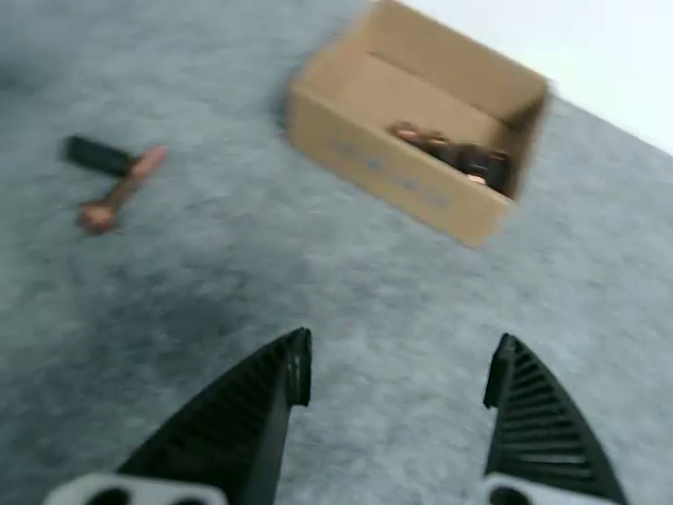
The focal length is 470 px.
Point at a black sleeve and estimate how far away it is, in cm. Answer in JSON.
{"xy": [98, 157], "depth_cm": 27.3}
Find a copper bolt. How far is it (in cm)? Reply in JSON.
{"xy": [119, 194], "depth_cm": 26.8}
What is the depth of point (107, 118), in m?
0.295
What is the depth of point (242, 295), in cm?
25.7
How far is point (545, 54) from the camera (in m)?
0.441
